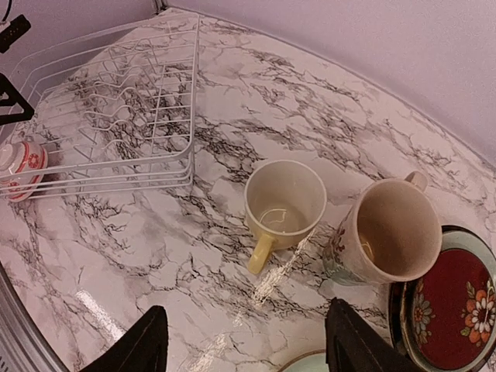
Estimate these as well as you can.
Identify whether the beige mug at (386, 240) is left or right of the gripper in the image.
Right.
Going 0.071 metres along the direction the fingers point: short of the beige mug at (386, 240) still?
Yes.
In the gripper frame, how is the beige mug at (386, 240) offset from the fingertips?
Right: 0.167 metres, down: 0.091 metres, forward: 0.155 metres.
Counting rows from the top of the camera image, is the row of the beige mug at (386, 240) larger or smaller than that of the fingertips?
Smaller.
